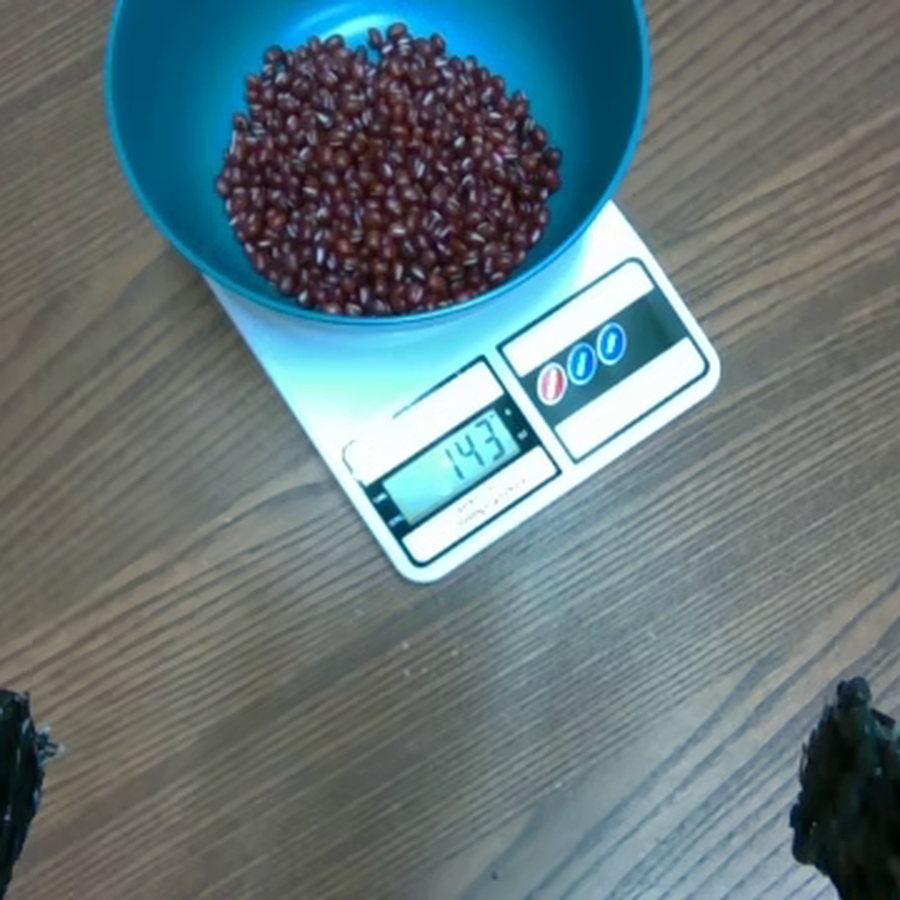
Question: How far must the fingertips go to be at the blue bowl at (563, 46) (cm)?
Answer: 27.1 centimetres

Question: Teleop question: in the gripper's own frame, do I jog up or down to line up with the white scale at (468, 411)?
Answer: down

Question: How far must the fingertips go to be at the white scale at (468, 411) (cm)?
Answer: 22.6 centimetres

